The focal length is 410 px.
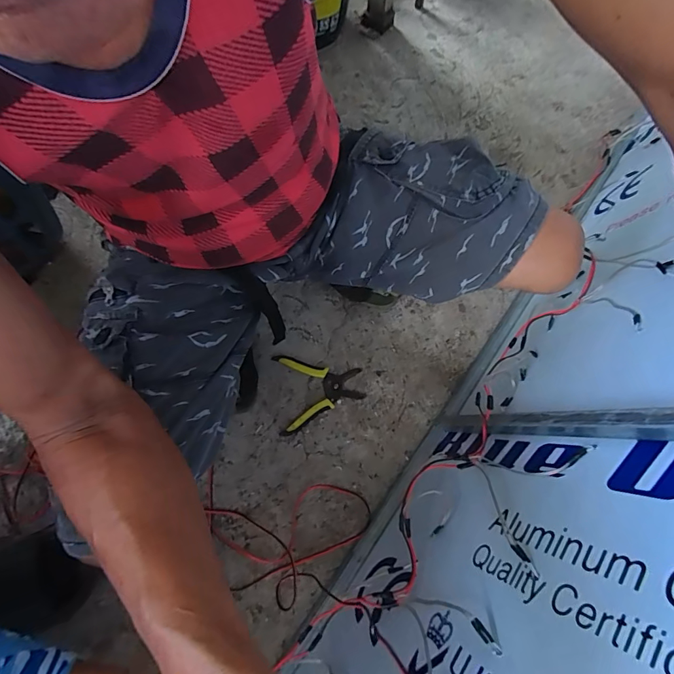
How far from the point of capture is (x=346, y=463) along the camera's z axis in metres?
0.672

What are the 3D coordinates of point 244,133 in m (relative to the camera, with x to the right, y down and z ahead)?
(-0.067, -0.146, 0.293)

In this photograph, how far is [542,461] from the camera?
1.465 ft

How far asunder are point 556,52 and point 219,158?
1.181 m

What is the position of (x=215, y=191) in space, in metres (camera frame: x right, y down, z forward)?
(-0.102, -0.122, 0.342)

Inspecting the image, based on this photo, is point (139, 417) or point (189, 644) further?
point (139, 417)

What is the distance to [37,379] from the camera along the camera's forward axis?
0.263 metres

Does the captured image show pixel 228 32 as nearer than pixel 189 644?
No

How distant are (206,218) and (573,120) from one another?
1.000 meters

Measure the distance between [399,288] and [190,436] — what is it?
0.339 meters

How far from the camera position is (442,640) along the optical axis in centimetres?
38.8

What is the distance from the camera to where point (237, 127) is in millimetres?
283

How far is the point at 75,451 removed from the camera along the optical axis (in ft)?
0.932

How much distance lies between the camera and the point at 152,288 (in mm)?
438

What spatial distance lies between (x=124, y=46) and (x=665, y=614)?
457 millimetres

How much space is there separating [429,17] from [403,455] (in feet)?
3.885

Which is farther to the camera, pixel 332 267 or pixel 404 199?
pixel 332 267

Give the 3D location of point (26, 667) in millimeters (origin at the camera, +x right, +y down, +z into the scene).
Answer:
(-291, 310, 382)

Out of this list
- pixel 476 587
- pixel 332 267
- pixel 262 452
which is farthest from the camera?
pixel 262 452

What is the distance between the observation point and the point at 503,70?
1.052m

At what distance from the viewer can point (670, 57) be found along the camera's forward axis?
16.9 centimetres

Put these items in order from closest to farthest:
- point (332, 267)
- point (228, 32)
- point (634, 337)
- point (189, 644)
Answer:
point (189, 644)
point (228, 32)
point (634, 337)
point (332, 267)

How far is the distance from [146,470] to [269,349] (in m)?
0.459
